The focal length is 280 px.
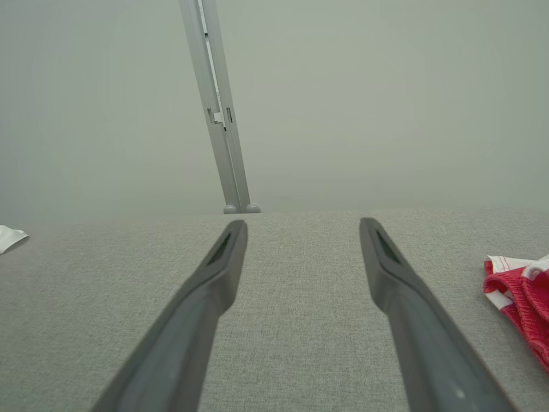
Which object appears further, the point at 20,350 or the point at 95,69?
the point at 95,69

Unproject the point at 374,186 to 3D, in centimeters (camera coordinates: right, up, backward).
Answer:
(26.1, 5.1, -72.1)

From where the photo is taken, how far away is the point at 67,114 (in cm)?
78.1

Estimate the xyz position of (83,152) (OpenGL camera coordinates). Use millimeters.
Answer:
(-544, 152, -825)

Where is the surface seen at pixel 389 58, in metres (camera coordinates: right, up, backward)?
(0.247, 0.319, -0.587)

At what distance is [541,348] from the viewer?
182 mm

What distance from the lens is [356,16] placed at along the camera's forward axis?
566 mm

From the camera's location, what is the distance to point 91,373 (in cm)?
24.2

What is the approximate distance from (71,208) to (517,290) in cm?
110.4

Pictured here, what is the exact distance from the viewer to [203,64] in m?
0.666

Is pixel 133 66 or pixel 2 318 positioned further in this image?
pixel 133 66

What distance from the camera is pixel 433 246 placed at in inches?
13.20

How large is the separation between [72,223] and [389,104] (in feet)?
2.295

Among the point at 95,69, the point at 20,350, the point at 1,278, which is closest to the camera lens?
the point at 20,350

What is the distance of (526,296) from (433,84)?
0.532m

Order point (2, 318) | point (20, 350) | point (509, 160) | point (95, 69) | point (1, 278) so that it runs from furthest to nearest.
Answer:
point (95, 69) > point (509, 160) > point (1, 278) > point (2, 318) > point (20, 350)

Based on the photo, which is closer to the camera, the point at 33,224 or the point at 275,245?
the point at 275,245

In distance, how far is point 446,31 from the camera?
54.5 cm

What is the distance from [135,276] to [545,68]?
84.8 centimetres

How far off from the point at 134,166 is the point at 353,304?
754 millimetres

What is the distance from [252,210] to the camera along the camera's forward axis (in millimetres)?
814

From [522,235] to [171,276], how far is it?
0.443m

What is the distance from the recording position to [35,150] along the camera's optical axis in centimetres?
84.8
